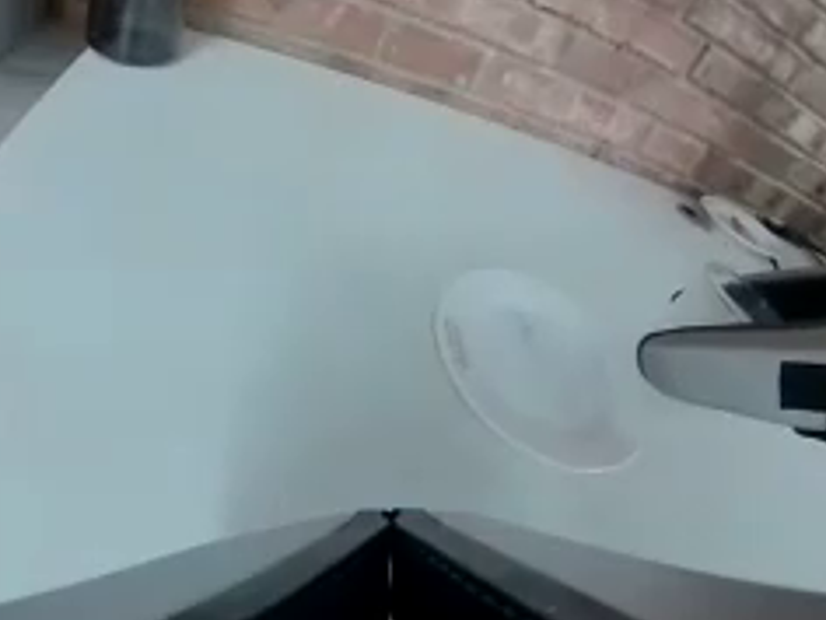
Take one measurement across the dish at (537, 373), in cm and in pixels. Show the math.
Physical size ≈ 15.1 cm
Opposite edges: (451, 283), (629, 462)
Apparent size = √((629 - 451)² + (462 - 283)²) = 252 px
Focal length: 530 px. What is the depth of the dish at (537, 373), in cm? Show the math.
Distance = focal length · physical size / apparent size = 530 · 15.1 / 252 = 31.8 cm
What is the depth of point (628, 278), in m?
0.45
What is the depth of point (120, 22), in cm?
37.4
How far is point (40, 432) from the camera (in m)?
0.18
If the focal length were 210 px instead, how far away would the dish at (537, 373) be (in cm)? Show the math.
Distance = focal length · physical size / apparent size = 210 · 15.1 / 252 = 12.6 cm
